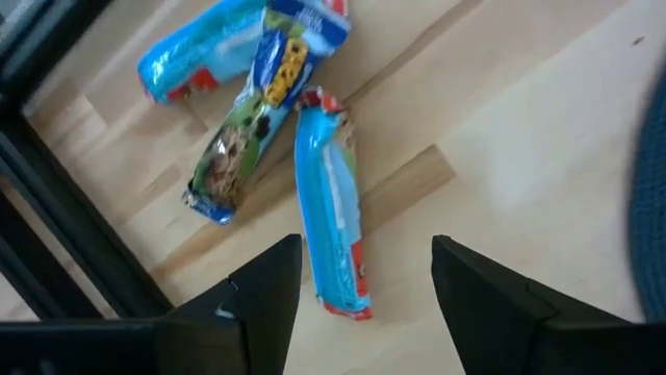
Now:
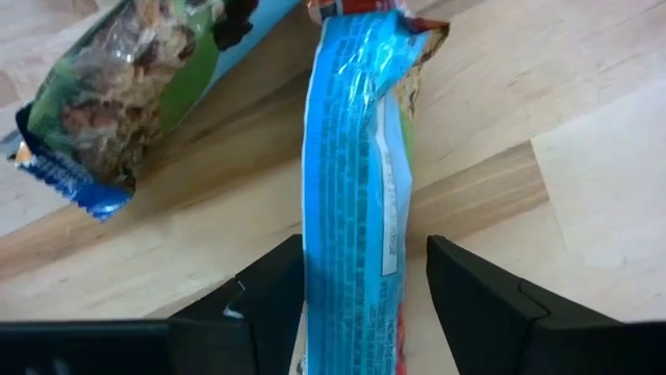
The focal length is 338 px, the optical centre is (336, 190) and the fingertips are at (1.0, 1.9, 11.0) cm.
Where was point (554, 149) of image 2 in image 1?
[451, 143]
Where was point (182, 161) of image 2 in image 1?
[254, 193]
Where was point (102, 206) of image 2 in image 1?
[223, 219]
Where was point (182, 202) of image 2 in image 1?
[257, 213]
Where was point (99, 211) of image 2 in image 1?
[221, 223]
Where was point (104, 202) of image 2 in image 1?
[223, 217]
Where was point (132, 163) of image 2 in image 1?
[233, 196]
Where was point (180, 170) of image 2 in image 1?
[254, 197]
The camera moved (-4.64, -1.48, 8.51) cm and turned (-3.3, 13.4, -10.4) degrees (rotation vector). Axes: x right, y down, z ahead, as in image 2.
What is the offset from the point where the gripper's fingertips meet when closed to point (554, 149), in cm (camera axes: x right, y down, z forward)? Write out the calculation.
Same point in image 1: (451, 143)
Lens distortion: small
Corrected for the turn = (451, 143) rotated by (3.3, -13.4, 10.4) degrees = (377, 140)
Disparity in x = 377 − 554 = -177 px
Pixels from centre = 377 − 336 = 41 px
Depth = (focal length × move right − pixels from centre × move ahead) ÷ disparity = (338 × (-4.64) − 41 × 8.51) ÷ (-177) = (-1568.32 − 348.91) ÷ (-177) = -1917.23 ÷ (-177) = 10.8 cm
Right of the camera = (x − centre x) × depth ÷ focal length = (554 − 336) × 10.8 ÷ 338 = 7.0 cm
Down from the camera = (y − centre y) × depth ÷ focal length = (149 − 190) × 10.8 ÷ 338 = -1.3 cm
Offset = (right, down, depth) − fingertips = (7.0, -1.3, 10.8) − (1.0, 1.9, 11.0) = (6.0, -3.2, -0.2) cm
Between the fingers? no
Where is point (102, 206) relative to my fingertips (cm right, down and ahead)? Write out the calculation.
Same point in image 1: (223, 219)
Lens distortion: small
Corrected for the turn = (223, 219) rotated by (3.3, -13.4, 10.4) degrees = (124, 171)
Disparity in y = 171 − 206 = -35 px
Pixels from centre = 171 − 190 = -19 px
Depth = (focal length × move down − pixels from centre × move ahead) ÷ disparity = (338 × (-1.48) − (-19) × 8.51) ÷ (-35) = (-500.24 − (-161.69)) ÷ (-35) = -338.55 ÷ (-35) = 9.7 cm
Right of the camera = (x − centre x) × depth ÷ focal length = (102 − 336) × 9.7 ÷ 338 = -6.7 cm
Down from the camera = (y − centre y) × depth ÷ focal length = (206 − 190) × 9.7 ÷ 338 = 0.5 cm
Offset = (right, down, depth) − fingertips = (-6.7, 0.5, 9.7) − (1.0, 1.9, 11.0) = (-7.7, -1.4, -1.3) cm
Between the fingers? no
